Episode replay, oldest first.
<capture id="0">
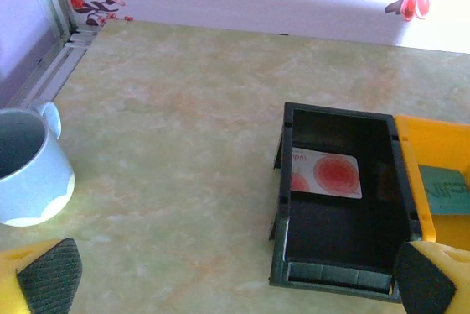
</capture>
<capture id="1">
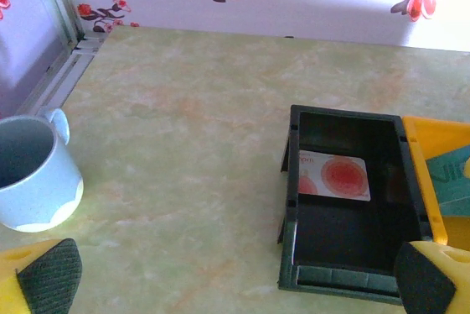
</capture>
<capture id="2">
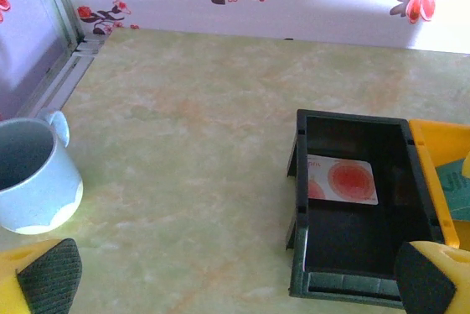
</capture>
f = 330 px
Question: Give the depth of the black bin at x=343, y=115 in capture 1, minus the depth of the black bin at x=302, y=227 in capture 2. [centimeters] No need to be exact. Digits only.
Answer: 8

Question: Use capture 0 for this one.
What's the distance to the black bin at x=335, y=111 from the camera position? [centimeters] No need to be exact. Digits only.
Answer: 36

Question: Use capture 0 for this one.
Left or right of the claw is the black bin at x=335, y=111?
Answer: right

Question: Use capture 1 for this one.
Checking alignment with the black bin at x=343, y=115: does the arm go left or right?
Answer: right

